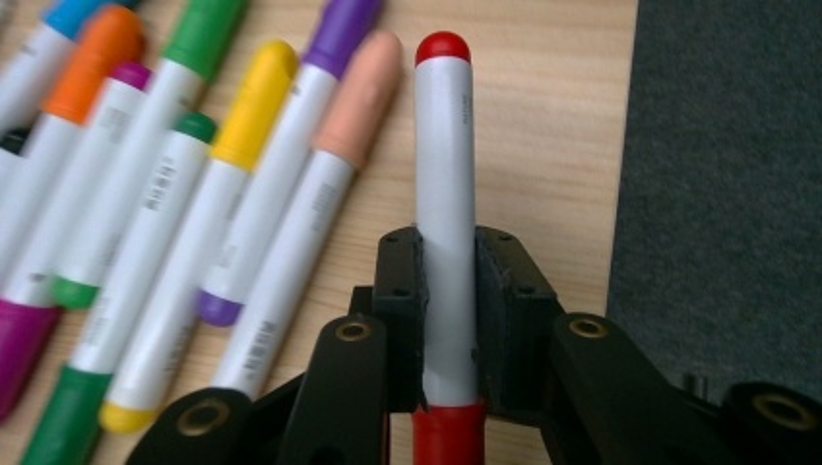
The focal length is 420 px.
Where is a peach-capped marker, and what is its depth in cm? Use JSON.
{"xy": [346, 130], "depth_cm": 13.6}
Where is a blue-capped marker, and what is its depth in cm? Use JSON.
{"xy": [31, 70], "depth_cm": 15.2}
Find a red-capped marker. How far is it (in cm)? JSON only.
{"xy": [448, 442], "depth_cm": 8.8}
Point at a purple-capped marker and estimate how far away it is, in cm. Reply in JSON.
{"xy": [229, 299], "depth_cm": 13.1}
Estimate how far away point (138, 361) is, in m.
0.129
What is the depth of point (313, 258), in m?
0.136
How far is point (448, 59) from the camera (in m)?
0.090
